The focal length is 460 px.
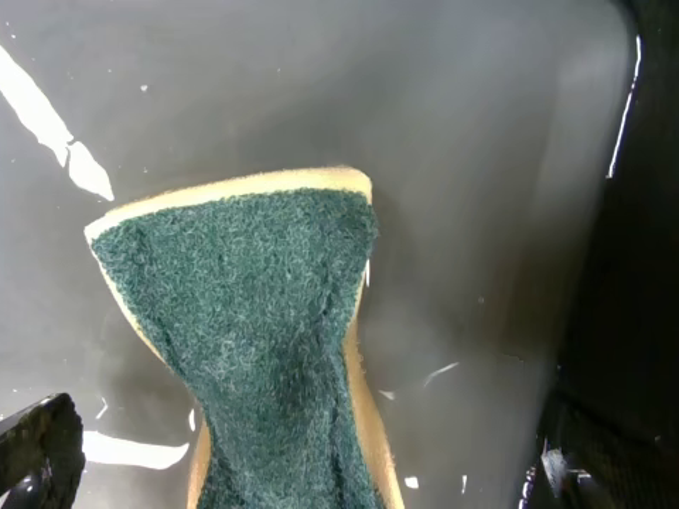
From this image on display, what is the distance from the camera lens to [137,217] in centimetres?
8.1

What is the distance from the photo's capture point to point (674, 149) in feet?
0.338

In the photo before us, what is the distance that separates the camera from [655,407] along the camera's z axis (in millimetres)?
102

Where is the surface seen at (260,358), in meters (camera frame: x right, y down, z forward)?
(-0.015, 0.020, 0.087)

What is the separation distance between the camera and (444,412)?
126 mm

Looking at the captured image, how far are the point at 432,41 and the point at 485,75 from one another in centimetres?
1.5

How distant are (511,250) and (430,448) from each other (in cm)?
5.8

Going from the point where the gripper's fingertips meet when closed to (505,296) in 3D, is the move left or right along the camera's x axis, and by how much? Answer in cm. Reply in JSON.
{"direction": "right", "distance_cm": 5.0}

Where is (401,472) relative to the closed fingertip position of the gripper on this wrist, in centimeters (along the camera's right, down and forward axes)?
(2.4, 2.6, 3.2)

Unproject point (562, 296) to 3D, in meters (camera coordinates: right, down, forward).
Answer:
(0.058, 0.011, 0.123)

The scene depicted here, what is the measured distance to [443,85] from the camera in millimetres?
109

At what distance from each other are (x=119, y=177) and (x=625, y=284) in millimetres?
120

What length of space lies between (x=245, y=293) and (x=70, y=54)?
0.217 ft

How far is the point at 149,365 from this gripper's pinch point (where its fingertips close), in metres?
0.044

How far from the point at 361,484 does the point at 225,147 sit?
0.079 m

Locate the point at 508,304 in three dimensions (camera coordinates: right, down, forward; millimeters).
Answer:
(44, 13, 122)

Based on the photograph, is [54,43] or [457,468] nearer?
[54,43]

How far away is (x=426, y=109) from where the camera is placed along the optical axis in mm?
110

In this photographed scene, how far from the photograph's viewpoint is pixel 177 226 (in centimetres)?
8.2

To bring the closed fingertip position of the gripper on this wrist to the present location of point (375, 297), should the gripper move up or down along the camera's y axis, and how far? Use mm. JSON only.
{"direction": "up", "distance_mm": 23}

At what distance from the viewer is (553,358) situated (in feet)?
0.416

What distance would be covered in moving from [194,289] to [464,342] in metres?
0.073

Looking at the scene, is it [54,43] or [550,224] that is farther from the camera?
[550,224]

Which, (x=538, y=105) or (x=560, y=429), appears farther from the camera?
(x=538, y=105)

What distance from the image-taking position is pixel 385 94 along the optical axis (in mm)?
107
